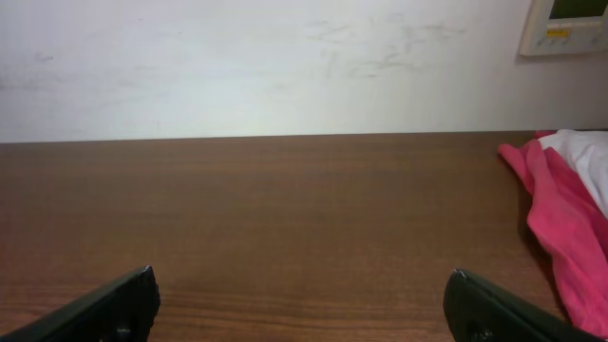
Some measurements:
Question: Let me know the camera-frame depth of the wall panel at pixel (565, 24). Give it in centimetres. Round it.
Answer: 51 centimetres.

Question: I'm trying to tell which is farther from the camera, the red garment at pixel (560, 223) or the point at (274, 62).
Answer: The point at (274, 62).

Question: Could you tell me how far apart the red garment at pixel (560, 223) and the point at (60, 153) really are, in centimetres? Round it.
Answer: 83 centimetres.

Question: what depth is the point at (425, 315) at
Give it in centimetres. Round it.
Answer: 27 centimetres.

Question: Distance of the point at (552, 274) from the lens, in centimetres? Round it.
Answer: 30 centimetres.

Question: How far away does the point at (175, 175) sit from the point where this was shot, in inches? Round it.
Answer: 21 inches.

